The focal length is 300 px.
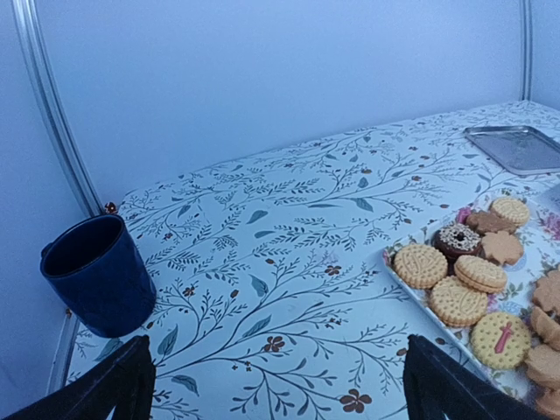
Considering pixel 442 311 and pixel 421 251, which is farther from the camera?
pixel 421 251

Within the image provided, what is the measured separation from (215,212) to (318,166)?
173 millimetres

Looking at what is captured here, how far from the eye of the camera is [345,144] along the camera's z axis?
515 millimetres

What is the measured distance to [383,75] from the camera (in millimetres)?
547

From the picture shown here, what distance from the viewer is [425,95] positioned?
23.37 inches

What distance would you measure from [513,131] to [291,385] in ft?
2.00

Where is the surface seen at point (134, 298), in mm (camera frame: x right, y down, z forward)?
(-124, 81, 231)

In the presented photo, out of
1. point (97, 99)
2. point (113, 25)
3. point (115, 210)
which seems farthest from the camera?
point (115, 210)

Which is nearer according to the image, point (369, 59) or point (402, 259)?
point (402, 259)

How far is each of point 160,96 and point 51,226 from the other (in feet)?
0.90

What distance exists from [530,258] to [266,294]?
0.26 metres

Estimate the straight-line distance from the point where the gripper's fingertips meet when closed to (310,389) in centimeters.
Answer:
10.8

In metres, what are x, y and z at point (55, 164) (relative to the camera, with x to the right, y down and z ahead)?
(-0.361, -0.067, 0.391)

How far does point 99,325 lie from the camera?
8.50 inches

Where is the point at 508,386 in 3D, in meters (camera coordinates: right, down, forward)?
(0.152, 0.118, 0.130)

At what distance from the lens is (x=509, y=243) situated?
0.22m

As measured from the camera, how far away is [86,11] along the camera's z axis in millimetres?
347

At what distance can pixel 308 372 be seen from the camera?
0.606 ft

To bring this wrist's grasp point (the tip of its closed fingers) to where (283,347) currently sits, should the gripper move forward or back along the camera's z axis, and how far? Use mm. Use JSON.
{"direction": "forward", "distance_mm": 113}

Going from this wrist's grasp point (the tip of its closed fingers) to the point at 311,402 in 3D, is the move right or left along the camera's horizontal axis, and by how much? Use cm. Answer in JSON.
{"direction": "right", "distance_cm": 2.2}

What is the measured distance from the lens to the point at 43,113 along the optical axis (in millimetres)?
370

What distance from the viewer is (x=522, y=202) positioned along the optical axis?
26.7 centimetres

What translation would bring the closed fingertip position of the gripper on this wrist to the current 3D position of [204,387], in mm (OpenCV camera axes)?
(-53, 79, 91)

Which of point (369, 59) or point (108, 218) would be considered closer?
point (108, 218)

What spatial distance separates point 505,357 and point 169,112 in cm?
54.3

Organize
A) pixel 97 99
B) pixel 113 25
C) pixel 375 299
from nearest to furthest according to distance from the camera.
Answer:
pixel 375 299, pixel 113 25, pixel 97 99

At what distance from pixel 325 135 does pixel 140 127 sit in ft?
1.14
